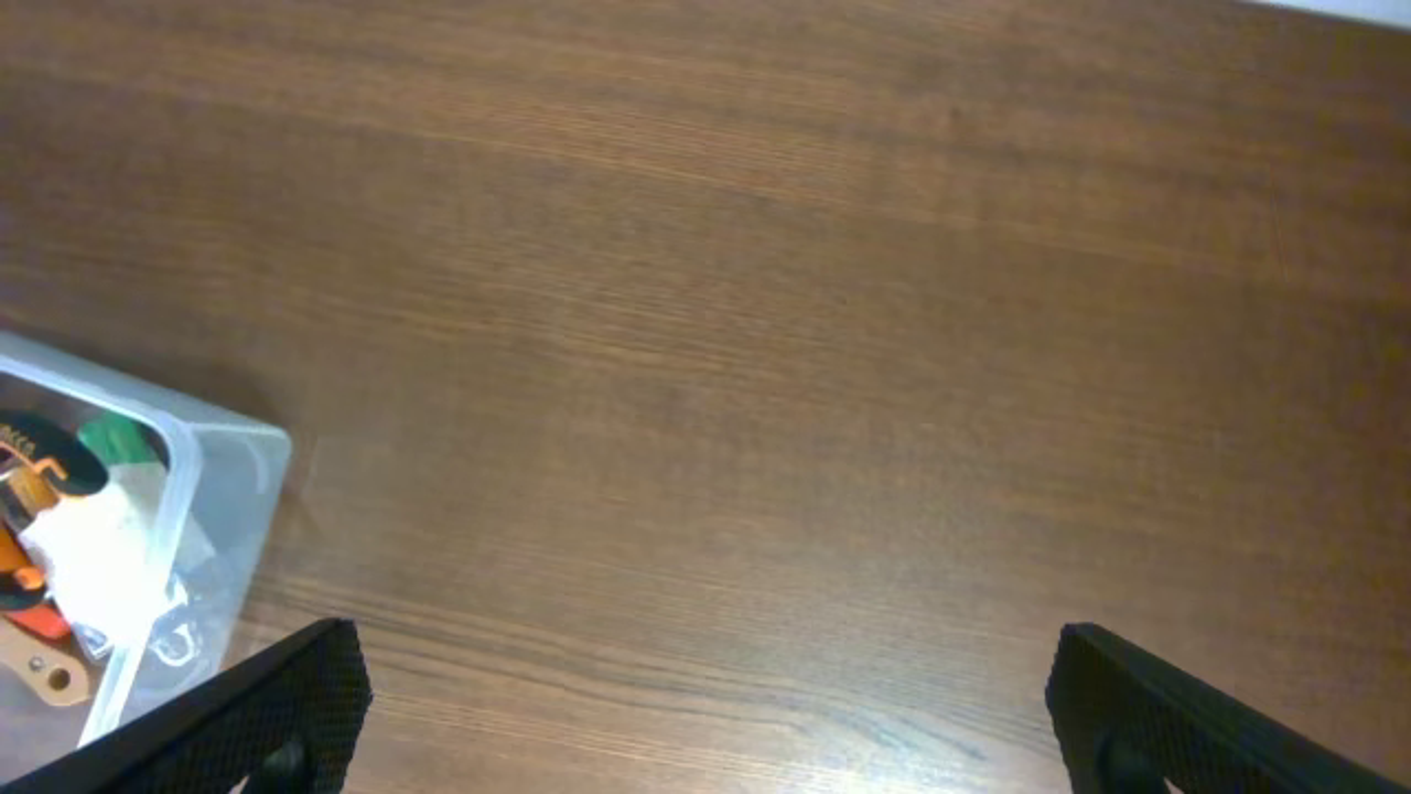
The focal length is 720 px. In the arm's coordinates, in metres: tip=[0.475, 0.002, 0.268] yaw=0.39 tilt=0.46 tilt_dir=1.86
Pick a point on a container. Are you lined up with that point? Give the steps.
Container: at (228, 451)
Where the gripper would land: (676, 476)
Gap right in the picture ≈ -0.196 m
Gap up in the picture ≈ 0.016 m
Picture right, in the arm's axes = (cos(yaw), sin(yaw)) = (cos(0.39), sin(0.39)) = (0.925, 0.380)
Picture up, in the arm's axes = (-sin(yaw), cos(yaw)) = (-0.380, 0.925)
Move = gap right × picture right + gap up × picture up = -0.196 × (0.925, 0.380) + 0.016 × (-0.380, 0.925) = (-0.187, -0.060) m
Goal = tip + move = (0.475, 0.002) + (-0.187, -0.060) = (0.288, -0.058) m
Distance to move = √((-0.187)² + (-0.060)²) = 0.196 m
Lined up (within 0.02 m)? 0.196 ≥ 0.02, so no
